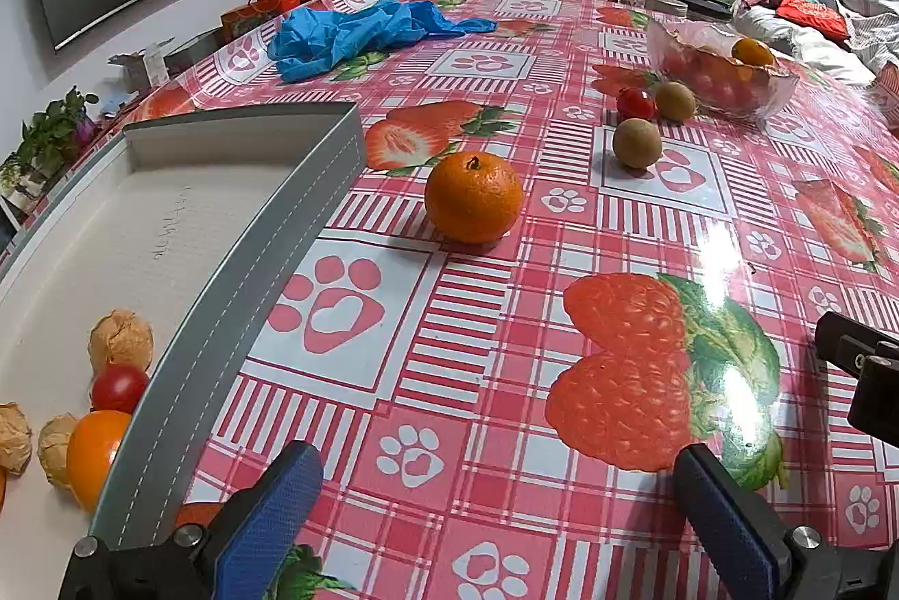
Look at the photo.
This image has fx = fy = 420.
[request] One person says the brown round fruit at (636, 141) is left of the orange at (472, 191) in the camera view; another says right. Which word did the correct person use: right or left?
[reply] right
[request] Swinging the camera left or right: which one points it more away from the cherry tomato at (636, 104)?
[reply] left
[request] Bucketing x into two bins where bin 0 is the right half, which does the cherry tomato at (636, 104) fall in, column 1 or column 0?
[reply] column 0
[request] If the orange at (472, 191) were moved to the other side of the brown round fruit at (636, 141), which way would it travel in the picture, right or left?
[reply] right
